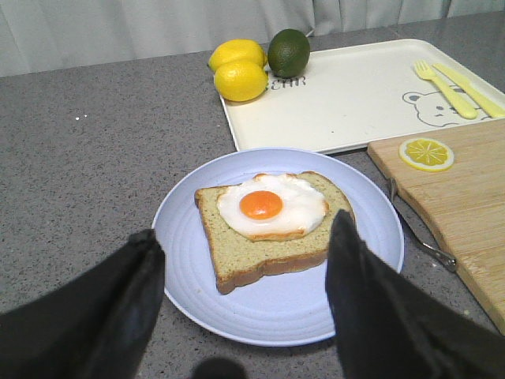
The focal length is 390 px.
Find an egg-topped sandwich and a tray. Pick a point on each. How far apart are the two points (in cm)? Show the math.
Egg-topped sandwich: at (267, 224), depth ≈ 34.6 cm
Tray: at (360, 95), depth ≈ 57.2 cm
Offset in the image plane ≈ 21.6 cm
Depth offset = 57.2 − 34.6 = 22.6 cm
Straight-line distance = √(offset in the image plane² + depth offset²) = √(21.6² + 22.6²) = 31.3 cm
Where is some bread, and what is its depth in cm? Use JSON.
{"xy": [241, 260], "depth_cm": 32.9}
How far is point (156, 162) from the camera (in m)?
0.476
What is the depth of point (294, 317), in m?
0.310
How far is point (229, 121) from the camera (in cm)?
51.1
